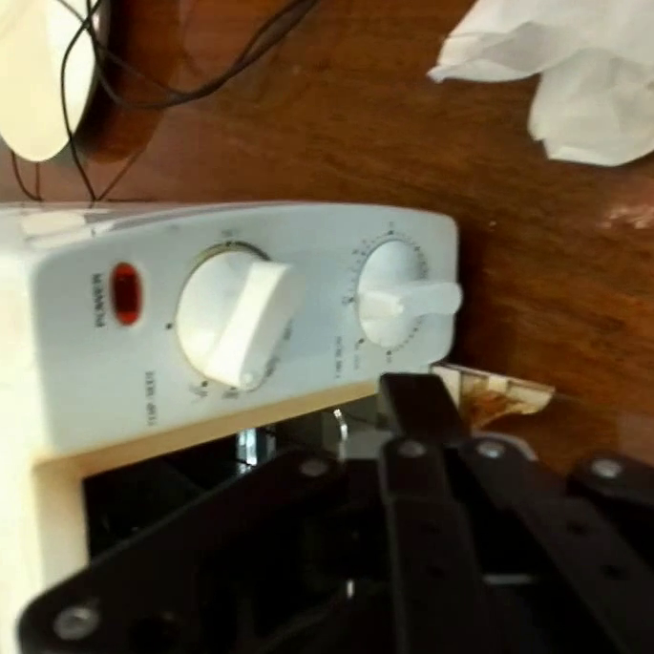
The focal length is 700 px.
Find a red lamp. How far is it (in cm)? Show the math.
Pixel: (127, 295)
Endpoints: (126, 263), (126, 325)
Size in pixels = 325 − 263 = 62 px
True size ≈ 1.6 cm
Distance = focal length × true size ÷ size in pixels = 700 × 1.6 ÷ 62 = 18.1 cm
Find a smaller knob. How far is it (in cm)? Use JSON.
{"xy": [394, 296], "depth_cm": 23.6}
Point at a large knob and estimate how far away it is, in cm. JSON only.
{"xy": [237, 315], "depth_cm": 19.6}
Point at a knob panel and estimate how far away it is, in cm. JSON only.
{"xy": [323, 354], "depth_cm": 23.8}
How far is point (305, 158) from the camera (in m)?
0.37
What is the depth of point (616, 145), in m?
0.24
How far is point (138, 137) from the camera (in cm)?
49.4
